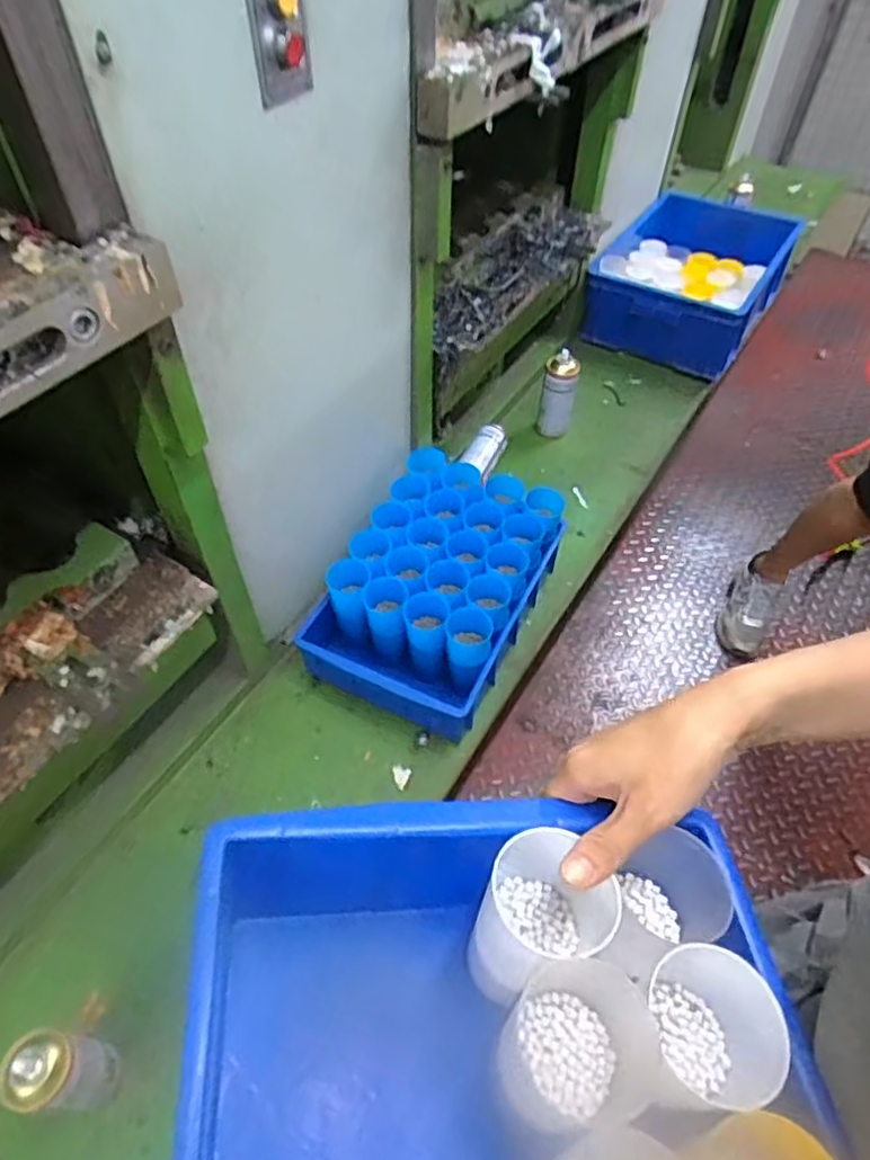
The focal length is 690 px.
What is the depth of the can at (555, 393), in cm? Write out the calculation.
Edges: (567, 348), (548, 439)
Real span: about 17.8 cm
Span in pixels = sqrt((567 - 548)^2 + (439 - 348)^2) = 93 px
Depth = focal length * real span / span in pixels = 690 * 17.8 / 93 = 132.1 cm
